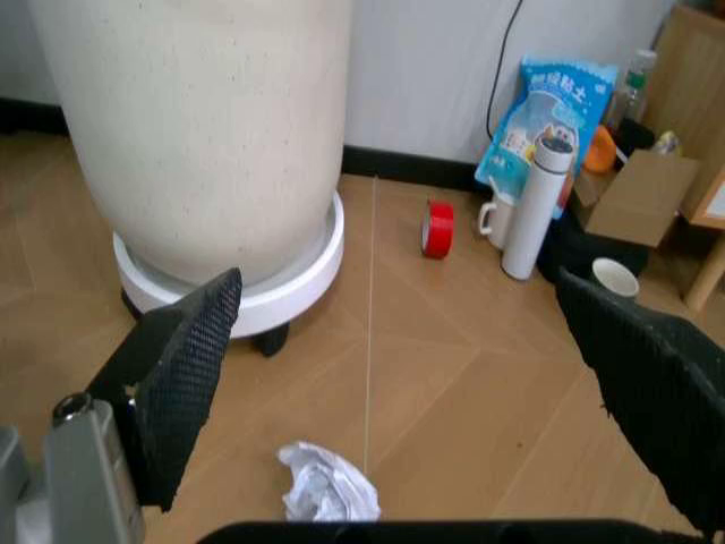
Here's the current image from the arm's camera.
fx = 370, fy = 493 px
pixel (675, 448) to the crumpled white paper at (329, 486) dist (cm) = 37.8
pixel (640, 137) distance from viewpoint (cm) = 75.0
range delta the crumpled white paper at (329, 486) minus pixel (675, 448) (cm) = 33.0
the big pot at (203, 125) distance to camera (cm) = 39.2
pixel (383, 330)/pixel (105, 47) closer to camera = pixel (105, 47)
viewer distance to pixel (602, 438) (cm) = 57.4
